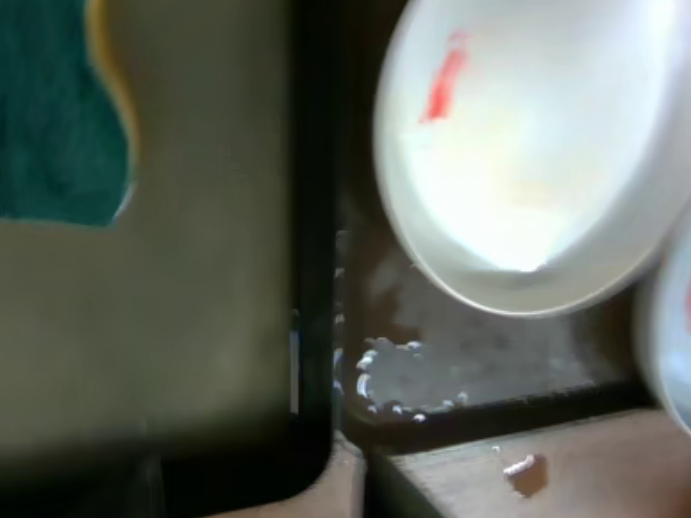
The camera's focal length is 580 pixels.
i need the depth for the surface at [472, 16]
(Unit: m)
0.270
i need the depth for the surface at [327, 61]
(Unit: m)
0.244
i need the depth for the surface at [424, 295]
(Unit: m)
0.299
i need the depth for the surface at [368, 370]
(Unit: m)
0.297
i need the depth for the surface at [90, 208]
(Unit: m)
0.197
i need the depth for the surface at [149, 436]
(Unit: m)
0.256
